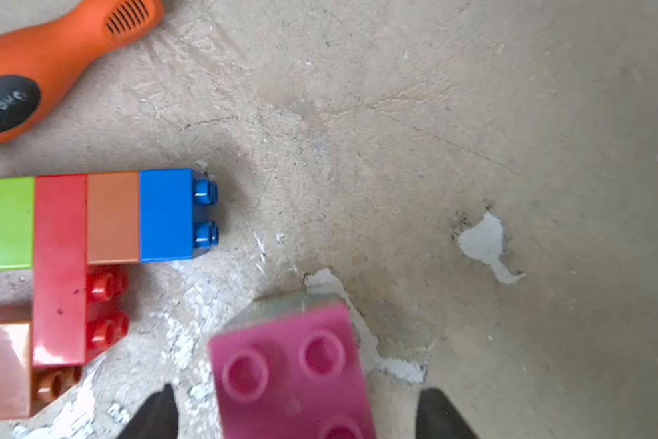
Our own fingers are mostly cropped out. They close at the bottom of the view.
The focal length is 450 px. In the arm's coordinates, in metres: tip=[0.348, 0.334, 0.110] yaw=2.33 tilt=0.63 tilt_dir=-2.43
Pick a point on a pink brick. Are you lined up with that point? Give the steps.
Pink brick: pixel (297, 420)
Where the gripper would land if lowered vertically: (295, 417)
Offset right in the picture ≈ 0.001 m
Offset up in the picture ≈ 0.001 m
Picture right, in the arm's axes = (cos(yaw), sin(yaw)) = (cos(2.33), sin(2.33)) = (-0.688, 0.725)
Picture up, in the arm's axes = (-sin(yaw), cos(yaw)) = (-0.725, -0.688)
Move = offset right * picture right + offset up * picture up = 0.001 * (-0.688, 0.725) + 0.001 * (-0.725, -0.688) = (-0.001, 0.000) m
Target = tip + move = (0.348, 0.334) + (-0.001, 0.000) = (0.347, 0.334) m
Distance to move = sqrt((-0.001)^2 + 0.000^2) = 0.001 m
Lined up (within 0.02 m)? 0.001 < 0.02, so yes
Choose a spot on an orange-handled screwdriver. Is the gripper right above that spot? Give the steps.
Orange-handled screwdriver: pixel (4, 86)
Where the gripper would land if lowered vertically: (295, 417)
Offset right in the picture ≈ -0.108 m
Offset up in the picture ≈ 0.088 m
Picture right, in the arm's axes = (cos(yaw), sin(yaw)) = (cos(2.33), sin(2.33)) = (-0.688, 0.725)
Picture up, in the arm's axes = (-sin(yaw), cos(yaw)) = (-0.725, -0.688)
Move = offset right * picture right + offset up * picture up = -0.108 * (-0.688, 0.725) + 0.088 * (-0.725, -0.688) = (0.011, -0.139) m
Target = tip + move = (0.348, 0.334) + (0.011, -0.139) = (0.359, 0.195) m
Distance to move = sqrt(0.011^2 + (-0.139)^2) = 0.139 m
Lined up (within 0.02 m)? 0.139 >= 0.02, so no
